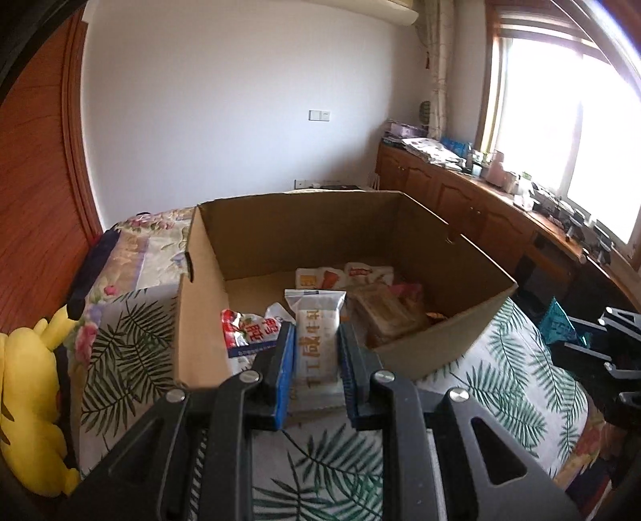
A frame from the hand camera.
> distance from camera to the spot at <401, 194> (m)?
0.363 m
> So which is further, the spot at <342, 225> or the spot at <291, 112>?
the spot at <291, 112>
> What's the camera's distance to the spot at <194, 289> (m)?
0.189 m
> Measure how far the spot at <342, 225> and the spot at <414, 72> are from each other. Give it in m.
2.305 m
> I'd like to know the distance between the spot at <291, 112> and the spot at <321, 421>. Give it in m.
1.963 m
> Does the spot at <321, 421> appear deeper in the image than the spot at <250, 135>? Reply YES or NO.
NO
